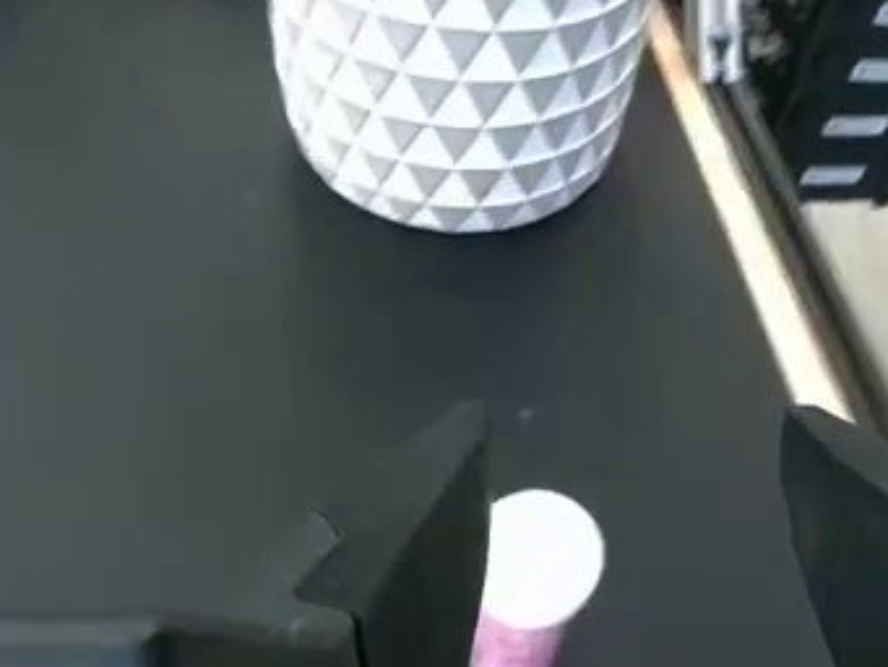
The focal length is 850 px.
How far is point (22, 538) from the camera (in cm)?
21.8
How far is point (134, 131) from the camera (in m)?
0.32
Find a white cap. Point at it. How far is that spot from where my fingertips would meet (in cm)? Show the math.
Where the fingertips would meet: at (642, 440), depth ≈ 11.0 cm
White cap: at (542, 530), depth ≈ 17.3 cm
Ahead = object depth - fingertip depth = 17.3 - 11.0 = 6.3 cm
Right of the fingertips ≈ -1.5 cm
Down from the fingertips ≈ 3.0 cm
Straight-line distance = √(ahead² + right² + down²) = √(6.3² + (-1.5)² + 3.0²) = 7.1 cm
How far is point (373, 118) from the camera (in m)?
0.27
